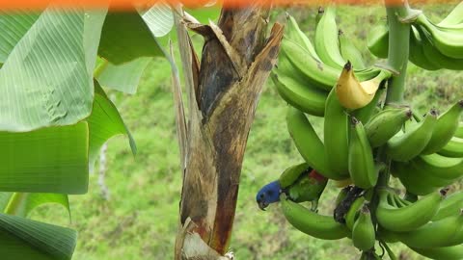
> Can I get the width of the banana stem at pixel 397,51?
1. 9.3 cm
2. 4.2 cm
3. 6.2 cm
2
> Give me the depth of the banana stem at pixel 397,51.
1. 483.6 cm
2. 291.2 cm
2
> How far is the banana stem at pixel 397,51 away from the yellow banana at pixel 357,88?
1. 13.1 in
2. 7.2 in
2
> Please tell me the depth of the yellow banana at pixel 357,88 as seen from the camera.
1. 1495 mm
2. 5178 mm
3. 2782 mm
3
